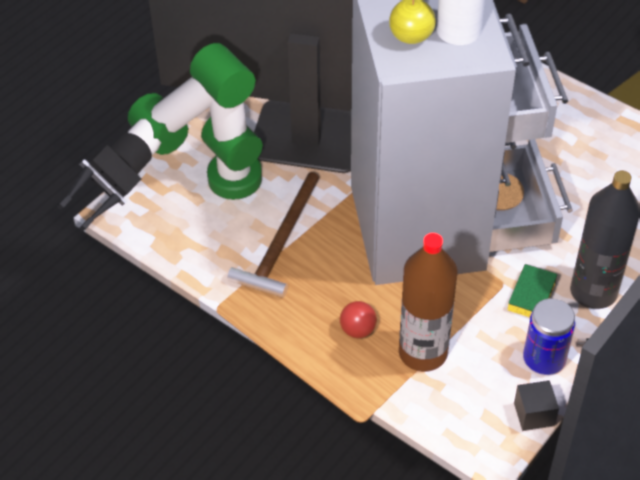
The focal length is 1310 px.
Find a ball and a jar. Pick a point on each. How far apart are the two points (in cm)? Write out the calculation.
Ball: at (358, 319), depth: about 228.2 cm
Jar: at (549, 336), depth: about 219.2 cm
Offset in the image plane: about 31.9 cm
Depth offset = 228.2 - 219.2 = 9.0 cm
Straight-line distance = sqrt(offset in the image plane^2 + depth offset^2) = sqrt(31.9^2 + 9.0^2) = 33.1 cm
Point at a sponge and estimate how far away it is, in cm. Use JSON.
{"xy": [531, 289], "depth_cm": 236.5}
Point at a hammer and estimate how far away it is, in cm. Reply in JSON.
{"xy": [276, 246], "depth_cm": 243.3}
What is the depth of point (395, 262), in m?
2.361
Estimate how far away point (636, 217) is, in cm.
219.4
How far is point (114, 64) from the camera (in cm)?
397.8
